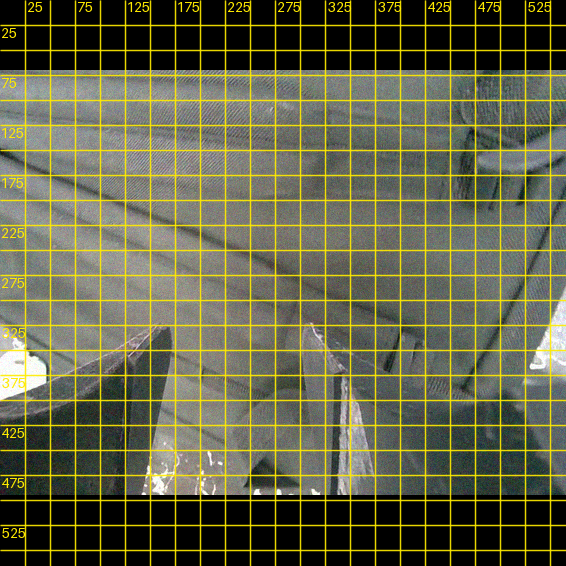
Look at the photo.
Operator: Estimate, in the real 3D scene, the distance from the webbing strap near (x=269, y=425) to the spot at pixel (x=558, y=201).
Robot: about 17.5 centimetres
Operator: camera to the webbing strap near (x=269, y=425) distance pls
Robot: about 22.4 centimetres
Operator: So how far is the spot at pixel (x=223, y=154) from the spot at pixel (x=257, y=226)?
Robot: about 3.6 centimetres
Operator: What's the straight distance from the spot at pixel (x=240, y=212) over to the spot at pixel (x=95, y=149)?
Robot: about 8.7 centimetres
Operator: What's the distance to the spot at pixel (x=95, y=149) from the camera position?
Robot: about 19.6 centimetres
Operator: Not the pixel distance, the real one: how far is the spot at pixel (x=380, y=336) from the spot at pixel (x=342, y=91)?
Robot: about 10.6 centimetres
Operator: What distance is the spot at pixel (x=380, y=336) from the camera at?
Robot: about 18.3 centimetres
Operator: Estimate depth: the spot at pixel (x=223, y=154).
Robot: about 17.0 centimetres
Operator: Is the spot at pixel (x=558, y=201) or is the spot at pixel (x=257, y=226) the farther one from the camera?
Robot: the spot at pixel (x=257, y=226)
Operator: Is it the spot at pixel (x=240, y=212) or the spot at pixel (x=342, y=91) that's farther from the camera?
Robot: the spot at pixel (x=240, y=212)
